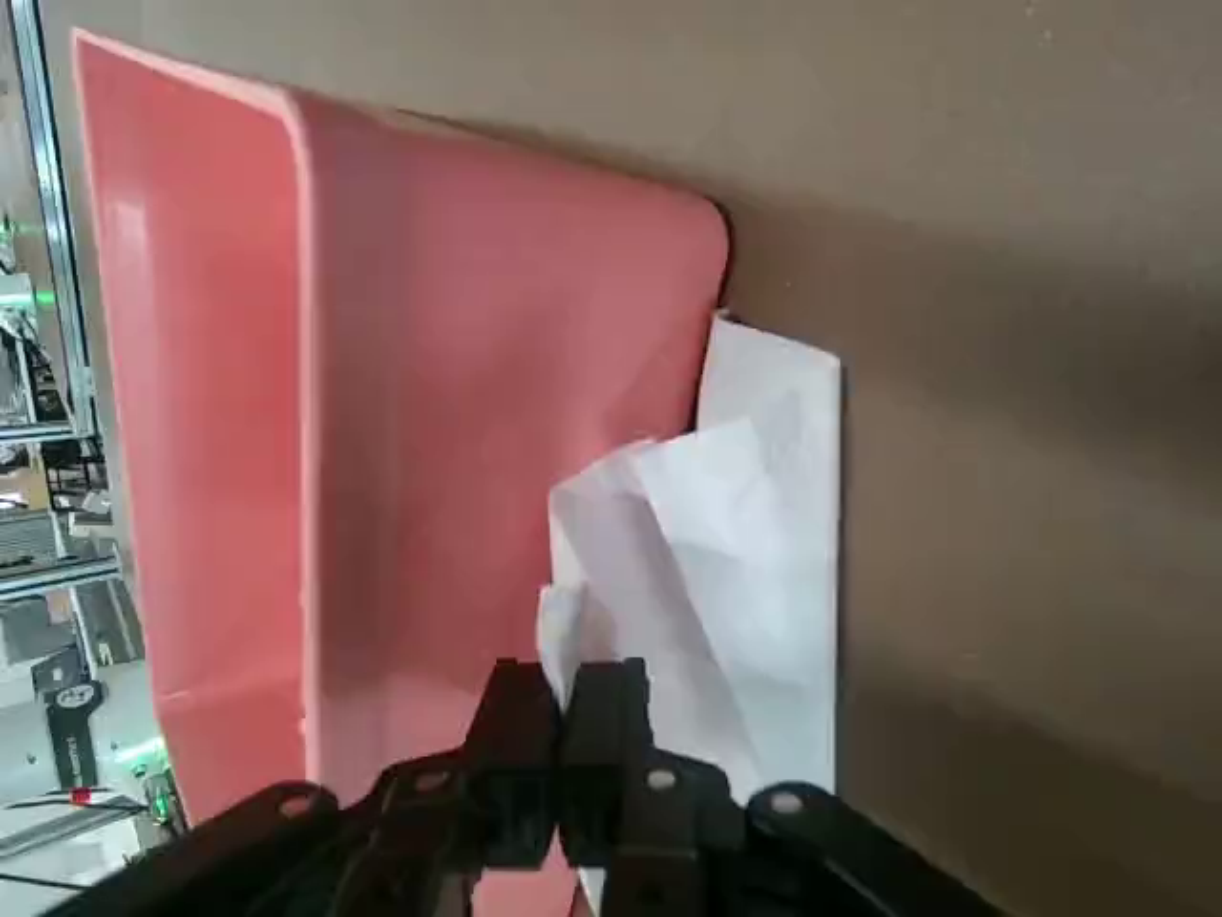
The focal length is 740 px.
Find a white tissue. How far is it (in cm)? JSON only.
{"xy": [694, 543], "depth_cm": 17.9}
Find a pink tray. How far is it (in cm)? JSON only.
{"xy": [384, 319], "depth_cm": 11.9}
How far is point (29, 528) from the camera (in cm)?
428.6
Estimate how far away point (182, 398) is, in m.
0.32
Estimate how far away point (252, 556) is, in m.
0.38
